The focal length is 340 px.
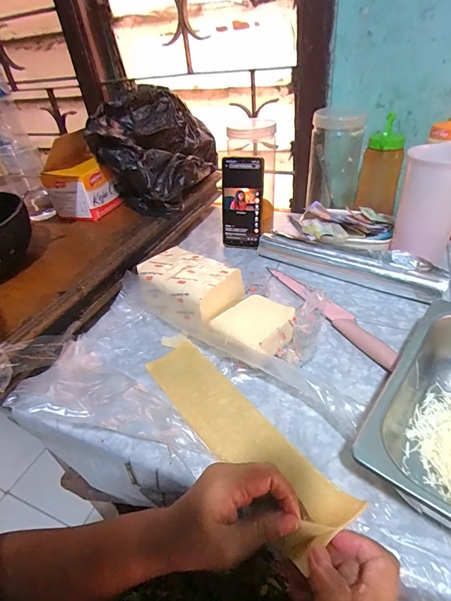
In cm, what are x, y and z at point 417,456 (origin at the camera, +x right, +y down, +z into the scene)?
(18.3, 14.9, 32.3)

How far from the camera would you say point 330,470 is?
0.323 meters

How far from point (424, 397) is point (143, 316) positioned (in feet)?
1.247

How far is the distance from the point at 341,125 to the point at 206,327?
0.441 m

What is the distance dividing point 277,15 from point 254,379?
0.679 meters

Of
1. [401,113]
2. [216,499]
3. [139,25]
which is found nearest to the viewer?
[216,499]

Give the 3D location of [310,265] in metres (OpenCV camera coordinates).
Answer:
(0.148, -0.060, 0.586)

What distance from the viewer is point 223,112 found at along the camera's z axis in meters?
0.805

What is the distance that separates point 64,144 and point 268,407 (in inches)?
23.13

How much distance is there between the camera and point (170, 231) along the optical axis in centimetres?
66.3

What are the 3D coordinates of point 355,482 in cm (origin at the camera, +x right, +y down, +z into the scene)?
(12.0, 16.8, 31.2)

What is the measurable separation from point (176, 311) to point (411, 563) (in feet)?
1.166

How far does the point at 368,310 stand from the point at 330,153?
0.367 m

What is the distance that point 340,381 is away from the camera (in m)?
0.408

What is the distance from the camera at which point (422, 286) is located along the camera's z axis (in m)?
0.491

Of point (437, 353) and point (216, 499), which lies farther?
point (437, 353)

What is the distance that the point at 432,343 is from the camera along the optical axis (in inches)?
15.92

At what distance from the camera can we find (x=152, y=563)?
0.862 feet

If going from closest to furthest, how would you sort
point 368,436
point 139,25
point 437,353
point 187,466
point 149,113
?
point 368,436
point 187,466
point 437,353
point 149,113
point 139,25

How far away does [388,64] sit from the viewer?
57.0 centimetres

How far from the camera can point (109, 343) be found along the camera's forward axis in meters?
0.481

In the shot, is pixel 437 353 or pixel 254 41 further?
pixel 254 41

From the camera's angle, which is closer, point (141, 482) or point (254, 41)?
point (141, 482)
